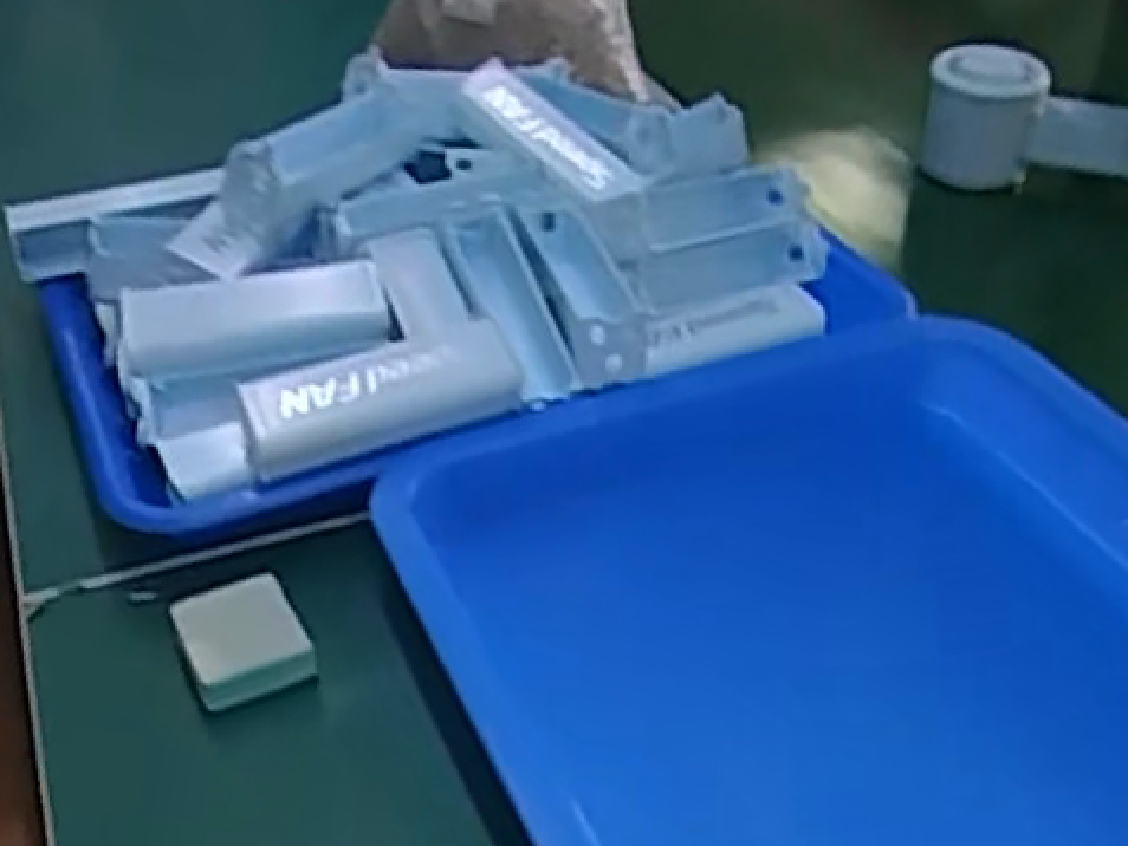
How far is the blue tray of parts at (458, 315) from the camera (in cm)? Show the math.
Edge pixels: (68, 407), (796, 172)
True size ≈ 33.2 cm
Size in the image = √((796 − 68)² + (407 − 172)²) = 765 px
Focal length ≈ 1430 px
Distance from the camera = focal length × true size ÷ size in the image = 1430 × 33.2 ÷ 765 = 62.1 cm
